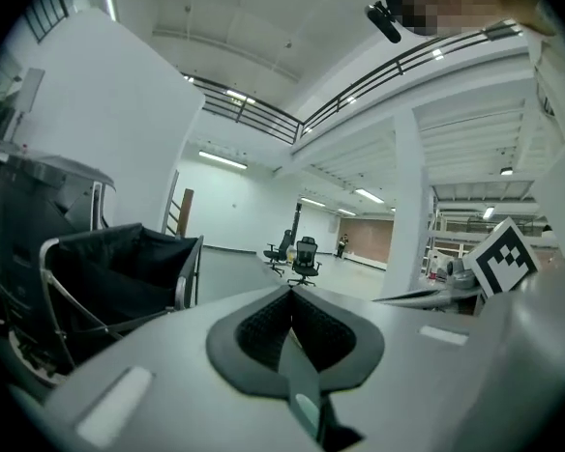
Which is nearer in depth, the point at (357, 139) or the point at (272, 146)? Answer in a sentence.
The point at (357, 139) is in front.

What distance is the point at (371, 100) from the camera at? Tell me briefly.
Approximately 1.22 m.

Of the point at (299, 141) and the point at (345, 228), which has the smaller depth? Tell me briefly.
The point at (299, 141), by the look of it.

